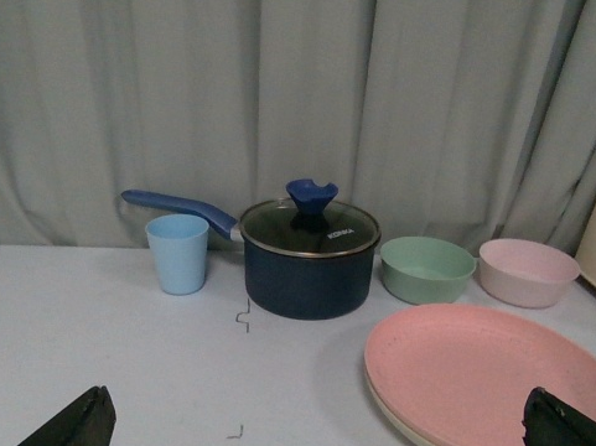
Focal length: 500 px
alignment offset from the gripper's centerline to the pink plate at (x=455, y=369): 18 centimeters to the right, 25 centimeters down.
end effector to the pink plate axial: 31 centimeters.
